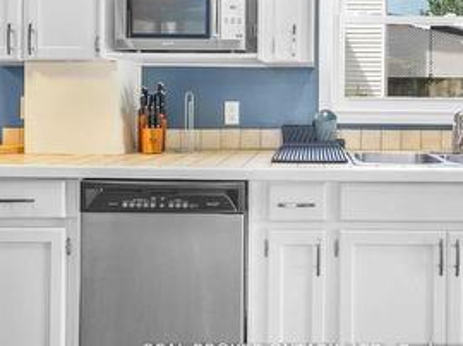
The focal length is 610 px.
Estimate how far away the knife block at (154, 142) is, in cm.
280.3
